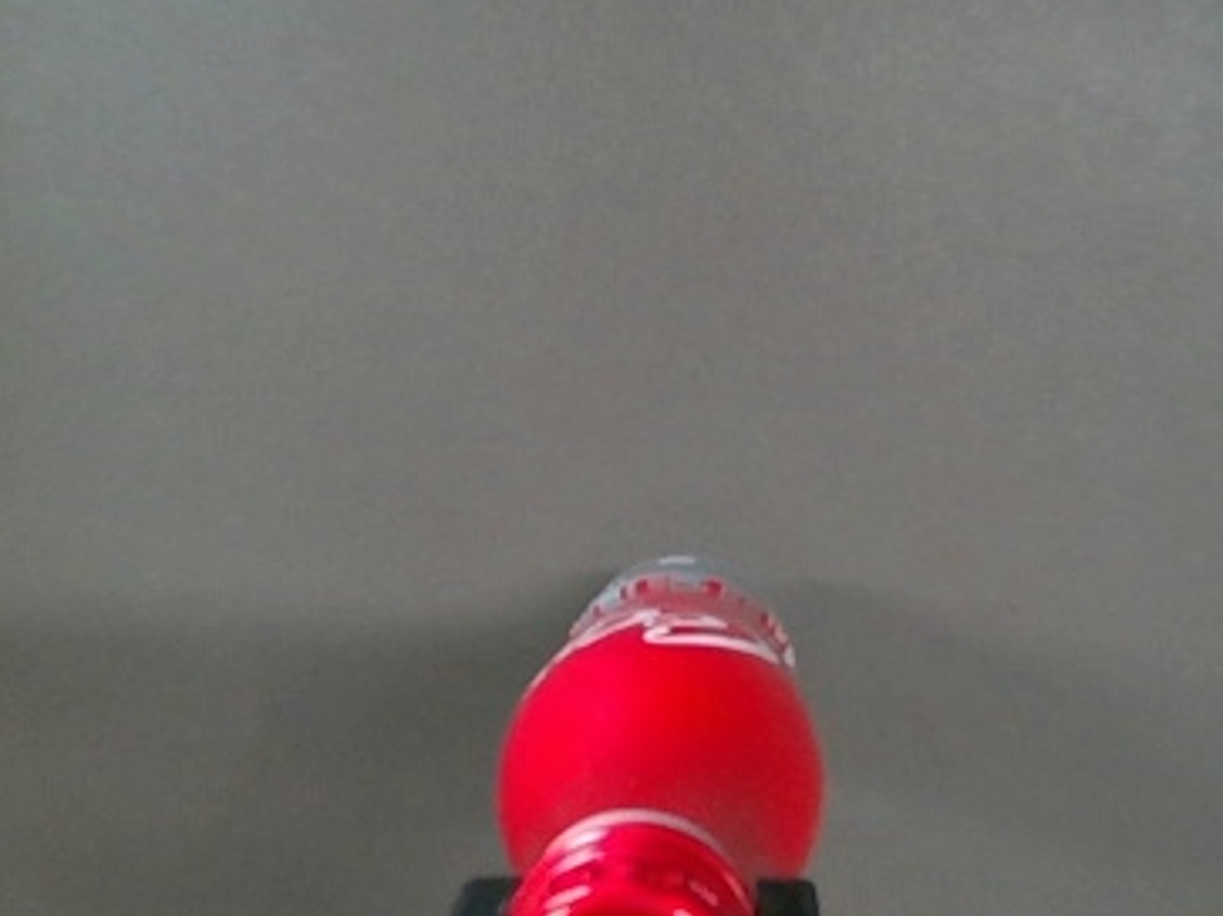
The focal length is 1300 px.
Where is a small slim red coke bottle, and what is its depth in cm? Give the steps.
Position in the image: (662, 766)
Opposite edges: (505, 839), (809, 844)
Size in pixels = √((809 - 505)² + (844 - 839)²) = 304 px
Physical size ≈ 4.4 cm
Depth = focal length × physical size / size in pixels = 1300 × 4.4 / 304 = 18.8 cm
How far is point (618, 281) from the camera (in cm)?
34.1
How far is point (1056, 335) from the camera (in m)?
0.342
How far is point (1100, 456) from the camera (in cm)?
34.5
